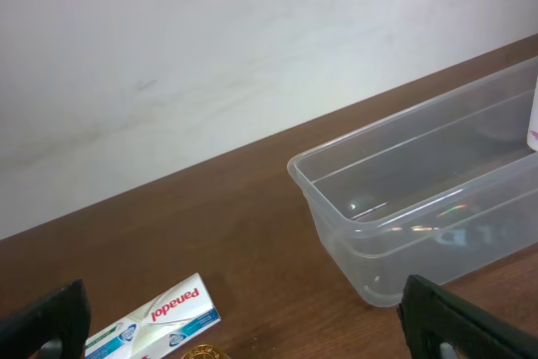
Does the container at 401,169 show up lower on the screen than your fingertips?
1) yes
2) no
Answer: 2)
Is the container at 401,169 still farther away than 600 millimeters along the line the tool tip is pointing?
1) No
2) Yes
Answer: 1)
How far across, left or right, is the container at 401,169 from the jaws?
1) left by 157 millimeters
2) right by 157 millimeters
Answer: 2)
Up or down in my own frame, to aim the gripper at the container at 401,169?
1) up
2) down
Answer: 2)
